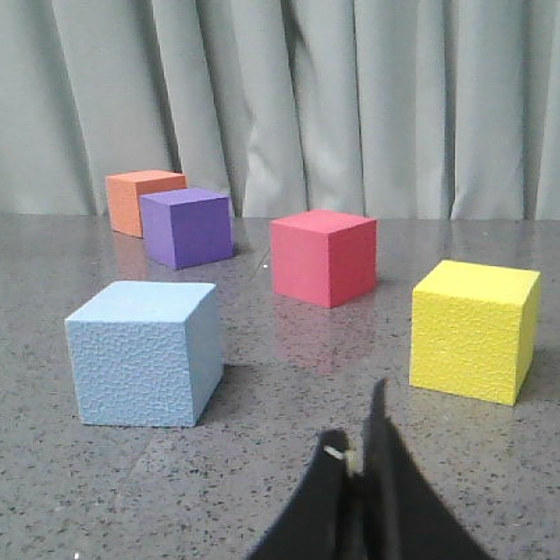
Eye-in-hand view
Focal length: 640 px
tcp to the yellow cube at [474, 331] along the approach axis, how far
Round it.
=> 22cm.
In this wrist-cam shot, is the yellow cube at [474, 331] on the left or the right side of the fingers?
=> Right.
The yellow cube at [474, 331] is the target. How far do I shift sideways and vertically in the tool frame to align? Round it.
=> 6cm to the right, 7cm down.
